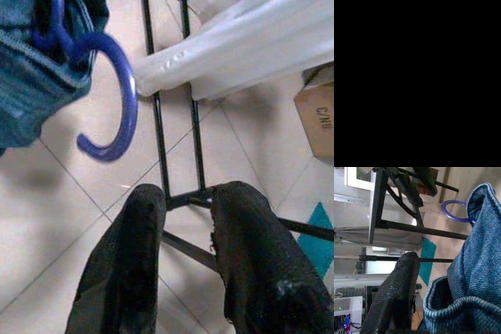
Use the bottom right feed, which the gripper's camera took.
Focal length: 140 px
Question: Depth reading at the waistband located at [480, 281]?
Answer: 6.8 cm

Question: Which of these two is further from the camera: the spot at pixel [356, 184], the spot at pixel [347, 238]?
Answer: the spot at pixel [347, 238]

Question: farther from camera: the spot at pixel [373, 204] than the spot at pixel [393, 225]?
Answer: no

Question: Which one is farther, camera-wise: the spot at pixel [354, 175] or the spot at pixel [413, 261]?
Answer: the spot at pixel [354, 175]

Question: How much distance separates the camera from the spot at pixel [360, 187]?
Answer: 106.5 cm

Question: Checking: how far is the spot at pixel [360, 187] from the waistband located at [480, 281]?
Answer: 119.1 cm

